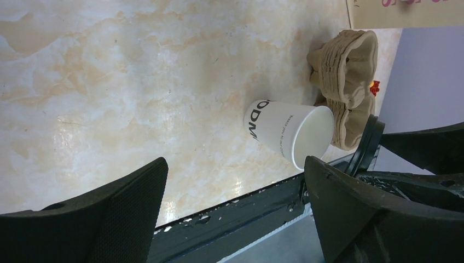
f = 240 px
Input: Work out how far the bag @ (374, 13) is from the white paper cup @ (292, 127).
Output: 30.7 cm.
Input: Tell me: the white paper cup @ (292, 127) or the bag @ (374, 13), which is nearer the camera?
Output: The white paper cup.
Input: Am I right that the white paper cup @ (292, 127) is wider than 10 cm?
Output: No.
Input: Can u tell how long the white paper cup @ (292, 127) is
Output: 12.2 cm.
